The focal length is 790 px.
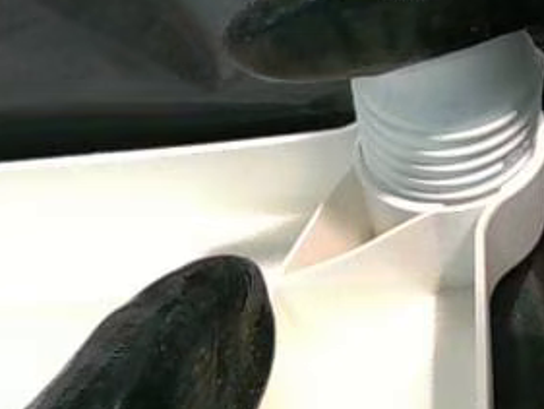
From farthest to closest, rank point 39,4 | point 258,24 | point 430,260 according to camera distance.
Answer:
point 39,4 → point 430,260 → point 258,24

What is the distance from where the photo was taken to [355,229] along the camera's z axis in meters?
0.211

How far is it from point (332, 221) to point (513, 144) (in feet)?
0.178

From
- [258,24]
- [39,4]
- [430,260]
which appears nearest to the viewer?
[258,24]

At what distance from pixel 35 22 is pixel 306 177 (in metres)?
0.160

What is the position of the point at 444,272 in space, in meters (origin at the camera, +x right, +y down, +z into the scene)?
(0.044, 0.017, 0.197)

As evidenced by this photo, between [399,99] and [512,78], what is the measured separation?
0.083ft

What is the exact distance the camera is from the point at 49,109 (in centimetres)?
28.9

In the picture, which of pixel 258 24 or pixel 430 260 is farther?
pixel 430 260

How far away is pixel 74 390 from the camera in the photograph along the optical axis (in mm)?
73

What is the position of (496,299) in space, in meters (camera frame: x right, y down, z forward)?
(0.060, 0.025, 0.204)

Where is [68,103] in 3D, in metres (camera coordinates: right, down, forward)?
(-0.069, -0.035, 0.289)

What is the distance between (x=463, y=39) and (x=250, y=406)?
0.080 meters

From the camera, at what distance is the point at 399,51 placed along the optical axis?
0.472 ft

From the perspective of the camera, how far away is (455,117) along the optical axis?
0.171 m

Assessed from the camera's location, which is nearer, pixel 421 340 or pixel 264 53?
pixel 264 53

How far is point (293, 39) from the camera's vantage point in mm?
148

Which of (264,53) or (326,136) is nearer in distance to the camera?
(264,53)

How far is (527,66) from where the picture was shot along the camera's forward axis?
0.556 ft

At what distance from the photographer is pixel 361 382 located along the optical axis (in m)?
0.194

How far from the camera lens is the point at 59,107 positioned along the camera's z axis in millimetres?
289

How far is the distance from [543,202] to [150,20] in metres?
0.174

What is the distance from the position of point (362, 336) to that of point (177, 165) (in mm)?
70
